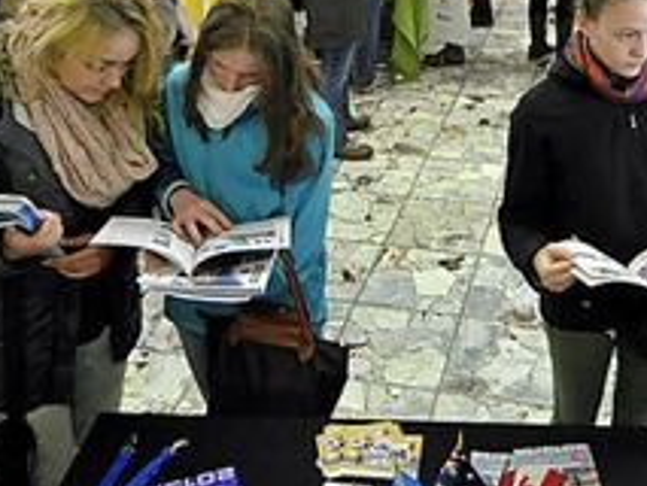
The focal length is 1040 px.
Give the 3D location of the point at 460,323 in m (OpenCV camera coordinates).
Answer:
(0.53, 0.31, 4.02)

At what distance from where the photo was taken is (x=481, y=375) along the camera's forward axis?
12.1 feet

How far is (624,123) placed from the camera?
222 cm

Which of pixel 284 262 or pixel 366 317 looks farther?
pixel 366 317

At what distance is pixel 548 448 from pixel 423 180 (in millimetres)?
3346

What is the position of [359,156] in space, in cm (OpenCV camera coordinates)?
(20, -45, 547)

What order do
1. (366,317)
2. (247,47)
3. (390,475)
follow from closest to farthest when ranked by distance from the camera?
(390,475) → (247,47) → (366,317)

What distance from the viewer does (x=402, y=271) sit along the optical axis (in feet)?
14.5

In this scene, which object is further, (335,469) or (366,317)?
(366,317)

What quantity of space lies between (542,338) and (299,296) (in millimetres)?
1726

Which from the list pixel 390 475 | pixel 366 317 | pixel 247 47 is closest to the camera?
pixel 390 475

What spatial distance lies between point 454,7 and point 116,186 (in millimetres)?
4531

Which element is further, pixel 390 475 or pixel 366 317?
pixel 366 317

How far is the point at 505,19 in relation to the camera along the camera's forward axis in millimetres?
7735

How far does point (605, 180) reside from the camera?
7.37ft

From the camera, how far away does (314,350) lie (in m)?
2.45

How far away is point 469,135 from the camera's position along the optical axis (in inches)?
226

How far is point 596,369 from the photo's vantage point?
2.52 m

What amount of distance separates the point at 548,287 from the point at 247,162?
2.42 feet

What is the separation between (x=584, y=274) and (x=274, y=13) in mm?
920

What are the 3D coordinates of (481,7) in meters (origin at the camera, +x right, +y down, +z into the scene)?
(1.14, -1.70, 7.42)

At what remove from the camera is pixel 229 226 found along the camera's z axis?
245 centimetres

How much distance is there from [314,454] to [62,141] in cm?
86
